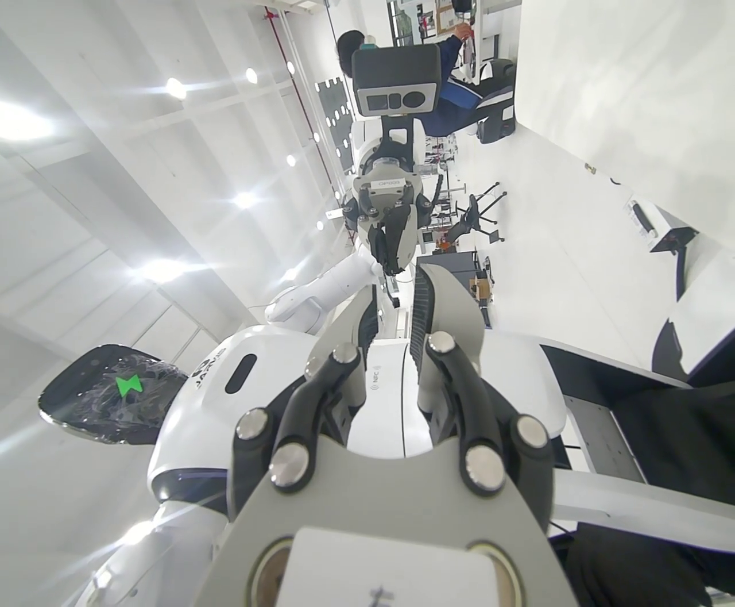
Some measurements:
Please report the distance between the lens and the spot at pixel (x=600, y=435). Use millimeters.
483 mm
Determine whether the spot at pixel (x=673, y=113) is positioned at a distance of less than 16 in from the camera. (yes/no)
Yes
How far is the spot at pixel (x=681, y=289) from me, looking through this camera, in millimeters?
898 mm
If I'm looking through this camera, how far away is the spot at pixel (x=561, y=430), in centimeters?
29.7 cm
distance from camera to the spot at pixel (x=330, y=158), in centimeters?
652.6 cm
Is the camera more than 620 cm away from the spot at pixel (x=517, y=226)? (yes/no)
No
